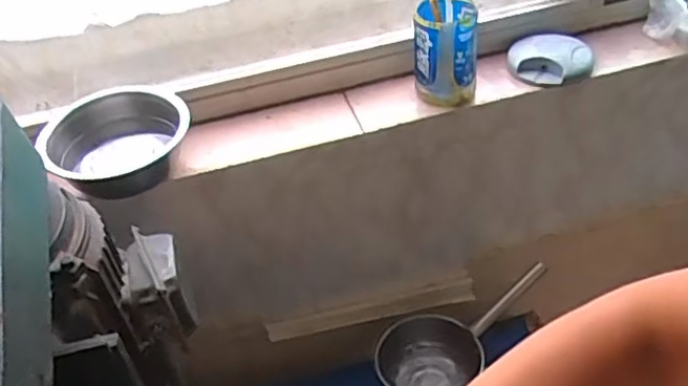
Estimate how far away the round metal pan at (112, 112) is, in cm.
89.4
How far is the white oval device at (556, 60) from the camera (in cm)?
98.5
